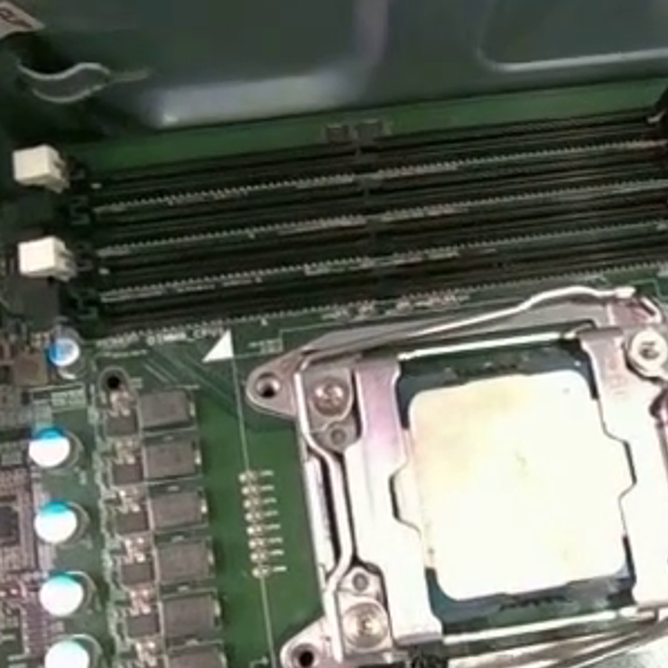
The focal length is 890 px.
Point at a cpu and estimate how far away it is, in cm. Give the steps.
Position in the image: (514, 480)
Endpoints: (400, 504), (625, 463)
Apparent size = √((625 − 400)² + (504 − 463)²) = 229 px
True size ≈ 4.8 cm
Distance = focal length × true size ÷ apparent size = 890 × 4.8 ÷ 229 = 18.7 cm
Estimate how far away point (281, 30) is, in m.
0.180
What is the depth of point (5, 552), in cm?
17.9
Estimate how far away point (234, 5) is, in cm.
17.1
